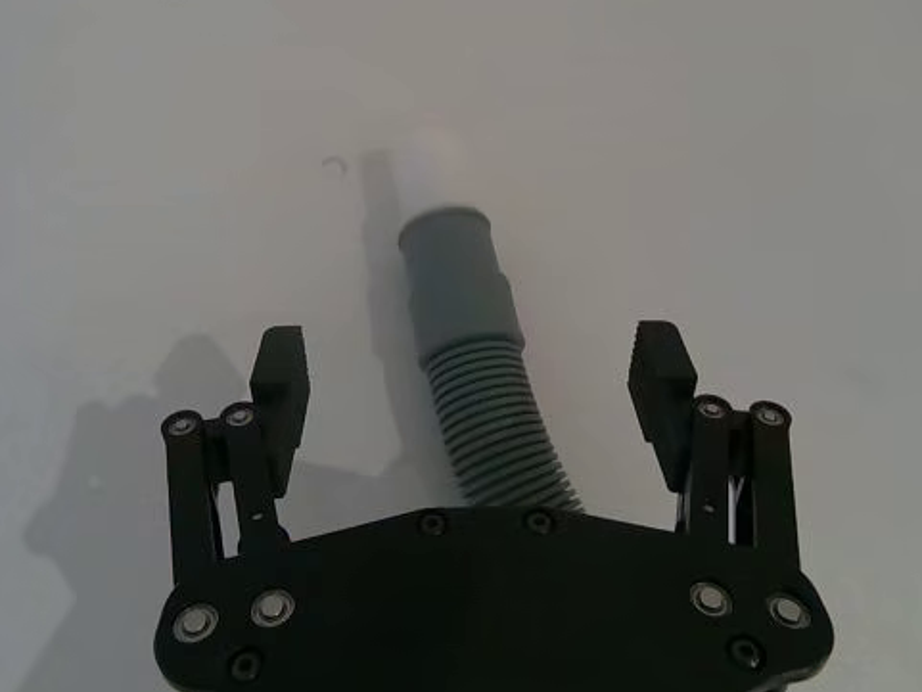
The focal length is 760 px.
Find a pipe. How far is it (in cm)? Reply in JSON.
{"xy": [493, 422], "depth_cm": 17.8}
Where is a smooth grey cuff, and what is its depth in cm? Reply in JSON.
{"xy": [462, 282], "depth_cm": 19.2}
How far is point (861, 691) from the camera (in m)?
0.18
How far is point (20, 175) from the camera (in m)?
0.22
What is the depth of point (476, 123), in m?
0.25
